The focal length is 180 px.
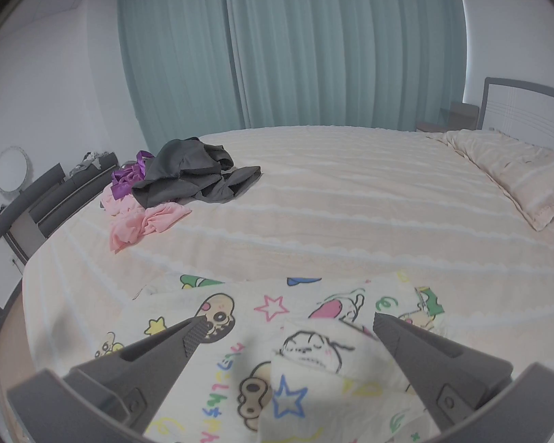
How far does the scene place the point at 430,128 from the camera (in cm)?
93.9

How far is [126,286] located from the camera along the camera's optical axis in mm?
202

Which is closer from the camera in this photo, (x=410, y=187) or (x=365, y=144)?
(x=410, y=187)

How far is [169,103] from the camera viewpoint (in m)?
1.554

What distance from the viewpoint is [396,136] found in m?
0.700

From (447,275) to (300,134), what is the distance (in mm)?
847

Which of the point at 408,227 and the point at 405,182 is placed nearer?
the point at 408,227

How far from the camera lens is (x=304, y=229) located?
249mm

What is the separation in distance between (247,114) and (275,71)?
425 mm

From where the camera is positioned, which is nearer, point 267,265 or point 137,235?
point 267,265

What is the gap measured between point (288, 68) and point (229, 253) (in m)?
1.485

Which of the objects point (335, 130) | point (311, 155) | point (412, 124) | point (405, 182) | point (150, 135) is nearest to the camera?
point (405, 182)

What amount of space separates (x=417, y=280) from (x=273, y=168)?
15.61 inches

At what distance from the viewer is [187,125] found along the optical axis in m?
1.678

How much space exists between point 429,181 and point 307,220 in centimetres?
32.7

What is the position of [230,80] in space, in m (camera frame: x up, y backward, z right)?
(1.209, -1.267, -0.405)

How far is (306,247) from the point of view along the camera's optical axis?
22.1cm

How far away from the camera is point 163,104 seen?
62.01 inches

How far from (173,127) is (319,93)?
63.65 inches

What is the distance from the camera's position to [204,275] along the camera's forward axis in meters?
0.205

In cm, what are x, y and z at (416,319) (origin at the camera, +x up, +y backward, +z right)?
(-7.9, -10.6, 11.3)

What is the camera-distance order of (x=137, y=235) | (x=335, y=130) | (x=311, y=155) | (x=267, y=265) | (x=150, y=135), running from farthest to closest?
(x=150, y=135)
(x=335, y=130)
(x=311, y=155)
(x=137, y=235)
(x=267, y=265)

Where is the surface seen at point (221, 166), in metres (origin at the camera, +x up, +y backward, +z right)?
(0.140, -0.431, -0.140)
